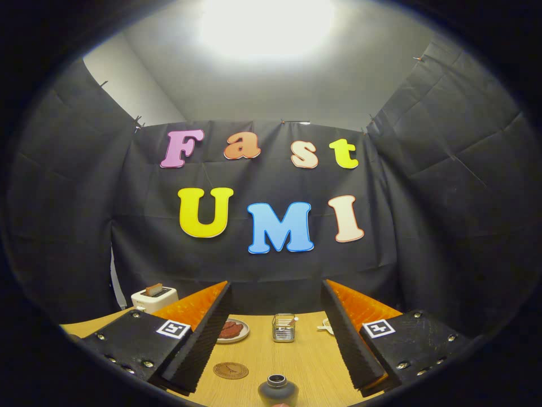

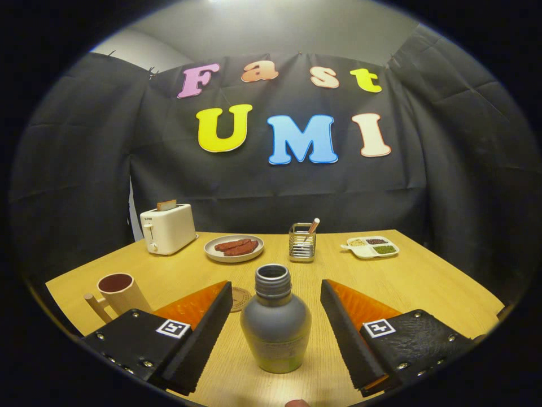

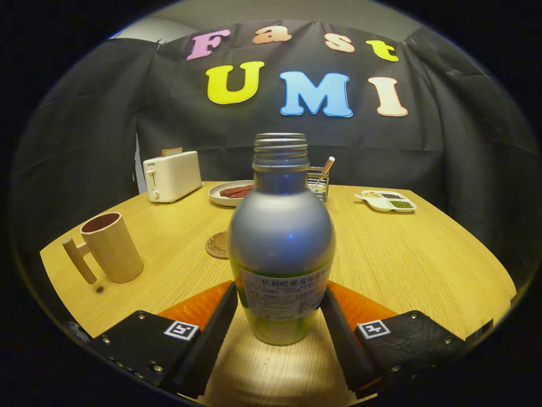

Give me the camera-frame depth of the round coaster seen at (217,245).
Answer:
It's about 308 millimeters away.
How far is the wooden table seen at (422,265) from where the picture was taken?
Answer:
That's 206 millimeters.
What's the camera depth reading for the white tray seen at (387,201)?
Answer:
Roughly 445 millimeters from the viewpoint.
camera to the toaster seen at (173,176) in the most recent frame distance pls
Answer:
It's about 558 millimeters away.
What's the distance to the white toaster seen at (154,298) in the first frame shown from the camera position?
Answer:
Close to 487 millimeters.
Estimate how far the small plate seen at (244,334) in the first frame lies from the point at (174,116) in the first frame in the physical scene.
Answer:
Just about 3639 millimeters.
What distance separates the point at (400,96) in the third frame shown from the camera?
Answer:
I'd say 532 millimeters.
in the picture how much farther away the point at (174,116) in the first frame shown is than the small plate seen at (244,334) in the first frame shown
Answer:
My estimate is 2239 millimeters.
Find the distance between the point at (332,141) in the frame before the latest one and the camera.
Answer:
Somewhere near 772 millimeters.
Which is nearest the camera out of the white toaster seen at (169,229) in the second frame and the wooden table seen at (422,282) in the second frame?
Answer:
Closer: the wooden table
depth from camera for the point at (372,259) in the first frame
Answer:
780 millimeters or so.
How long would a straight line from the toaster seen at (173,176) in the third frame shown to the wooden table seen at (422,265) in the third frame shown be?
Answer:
They're about 707 millimeters apart.
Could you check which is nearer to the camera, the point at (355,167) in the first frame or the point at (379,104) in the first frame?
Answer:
The point at (355,167) in the first frame is closest.
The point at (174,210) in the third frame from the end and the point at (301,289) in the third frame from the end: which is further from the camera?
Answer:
Farther: the point at (174,210) in the third frame from the end
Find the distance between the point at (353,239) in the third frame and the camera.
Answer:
Around 308 millimeters.
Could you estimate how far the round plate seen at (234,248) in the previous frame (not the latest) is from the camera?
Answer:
About 560 millimeters from the camera.
